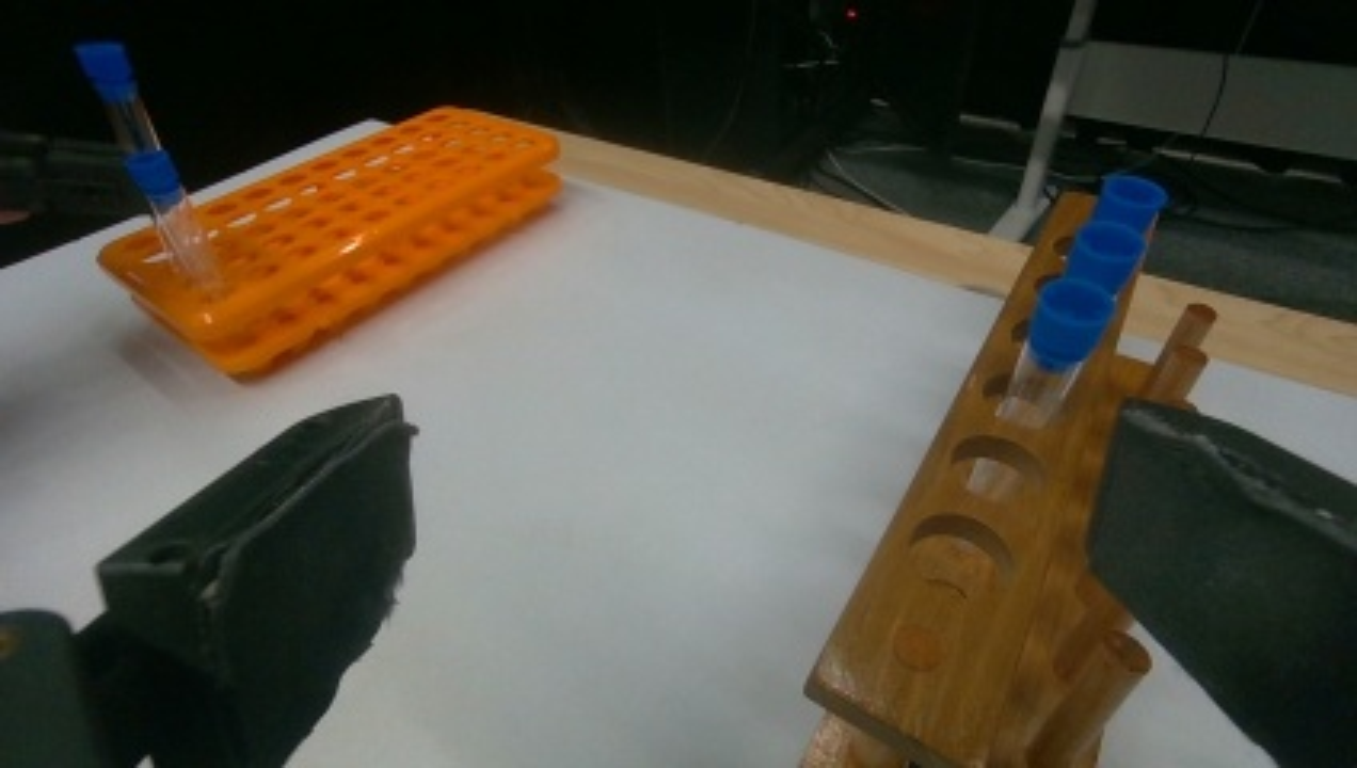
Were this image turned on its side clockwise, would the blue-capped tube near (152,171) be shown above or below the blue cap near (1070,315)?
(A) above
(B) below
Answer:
A
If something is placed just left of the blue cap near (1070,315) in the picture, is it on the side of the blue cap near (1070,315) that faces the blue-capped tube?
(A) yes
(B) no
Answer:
A
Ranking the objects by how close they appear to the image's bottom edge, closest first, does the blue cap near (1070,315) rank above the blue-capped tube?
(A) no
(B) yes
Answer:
B
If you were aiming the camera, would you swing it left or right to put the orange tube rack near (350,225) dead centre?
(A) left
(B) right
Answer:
A
